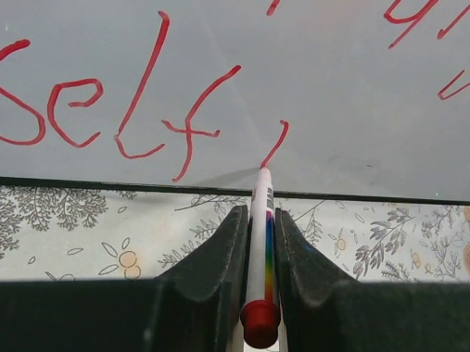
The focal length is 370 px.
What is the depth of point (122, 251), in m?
0.20
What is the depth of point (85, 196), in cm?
19.9
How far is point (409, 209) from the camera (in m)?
0.37
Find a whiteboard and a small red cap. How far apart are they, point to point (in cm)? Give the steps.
Whiteboard: at (117, 54), depth ≈ 13.5 cm
Small red cap: at (260, 316), depth ≈ 8.7 cm
Difference across the image ≈ 9.6 cm
Depth difference = 13.5 - 8.7 = 4.8 cm
Straight-line distance = √(difference across the image² + depth difference²) = √(9.6² + 4.8²) = 10.7 cm
